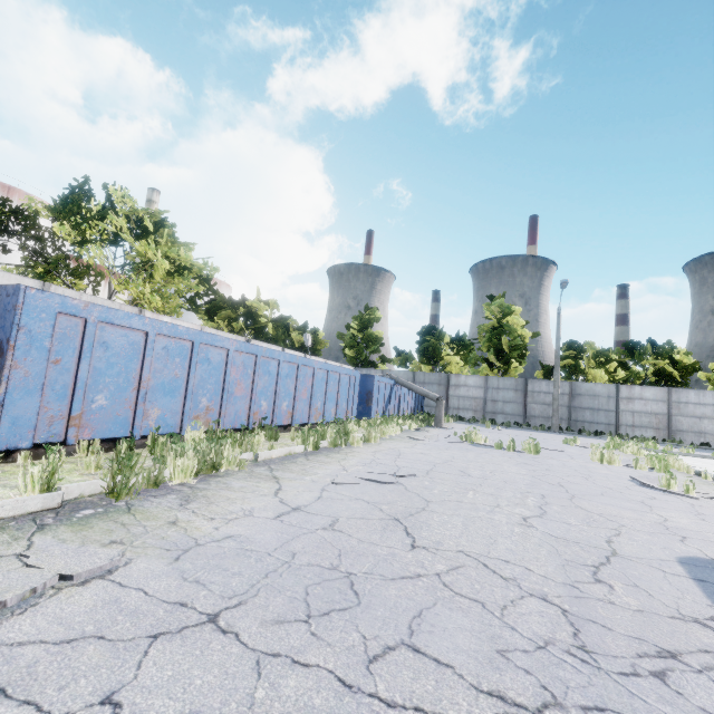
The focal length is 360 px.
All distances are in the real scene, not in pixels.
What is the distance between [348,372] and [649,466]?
9.85 m

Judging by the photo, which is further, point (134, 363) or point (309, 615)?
point (134, 363)

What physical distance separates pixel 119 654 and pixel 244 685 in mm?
637

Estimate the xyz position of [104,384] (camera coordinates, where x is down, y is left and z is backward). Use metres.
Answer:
(0.43, 3.96, -5.60)

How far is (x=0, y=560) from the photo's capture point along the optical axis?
2.39m

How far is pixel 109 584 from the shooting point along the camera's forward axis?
2242mm

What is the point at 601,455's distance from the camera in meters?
10.3

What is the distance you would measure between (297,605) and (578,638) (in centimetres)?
170

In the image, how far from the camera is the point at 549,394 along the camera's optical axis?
2644cm

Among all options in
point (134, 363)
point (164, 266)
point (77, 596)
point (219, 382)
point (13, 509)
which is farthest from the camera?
point (164, 266)

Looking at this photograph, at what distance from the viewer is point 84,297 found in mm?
11516

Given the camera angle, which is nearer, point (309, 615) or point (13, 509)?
point (309, 615)

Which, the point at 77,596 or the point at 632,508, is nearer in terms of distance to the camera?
the point at 77,596

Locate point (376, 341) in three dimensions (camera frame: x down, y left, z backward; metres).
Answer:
(-1.44, -1.87, -34.25)

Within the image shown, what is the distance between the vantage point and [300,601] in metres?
2.24

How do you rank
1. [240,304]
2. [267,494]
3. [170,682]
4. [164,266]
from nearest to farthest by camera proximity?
[170,682]
[267,494]
[164,266]
[240,304]

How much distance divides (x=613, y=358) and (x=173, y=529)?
3345 cm

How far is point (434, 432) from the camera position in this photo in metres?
15.6

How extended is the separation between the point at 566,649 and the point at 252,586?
6.28 ft

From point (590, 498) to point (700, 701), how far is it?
4689 mm

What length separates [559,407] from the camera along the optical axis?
26141mm

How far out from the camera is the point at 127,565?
8.14 feet

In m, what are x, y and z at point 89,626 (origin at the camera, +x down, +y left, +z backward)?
(1.40, 1.39, -1.86)
